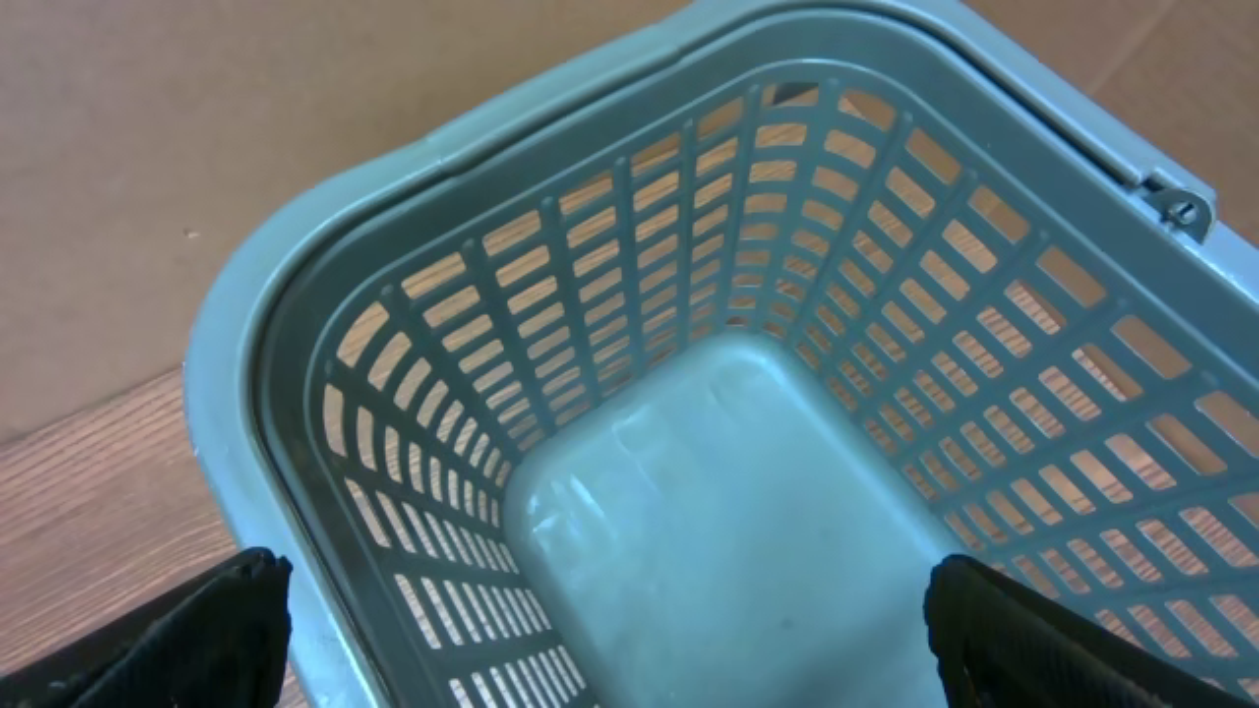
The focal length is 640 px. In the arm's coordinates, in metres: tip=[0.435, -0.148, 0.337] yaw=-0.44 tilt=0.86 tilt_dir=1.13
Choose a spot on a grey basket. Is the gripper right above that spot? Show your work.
Grey basket: at (687, 490)
Where the gripper would land: (627, 628)
Offset right in the image ~ 0.039 m
Offset up in the image ~ 0.084 m
Image right, in the arm's axes = (cos(yaw), sin(yaw)) = (cos(-0.44), sin(-0.44)) = (0.905, -0.426)
Image up, in the arm's axes = (-sin(yaw), cos(yaw)) = (0.426, 0.905)
Move = offset right * image right + offset up * image up = 0.039 * (0.905, -0.426) + 0.084 * (0.426, 0.905) = (0.071, 0.059) m
Goal = tip + move = (0.435, -0.148) + (0.071, 0.059) = (0.506, -0.089) m
Distance to move = sqrt(0.071**2 + 0.059**2) = 0.092 m
Lined up (within 0.02 m)? 0.092 >= 0.02, so no
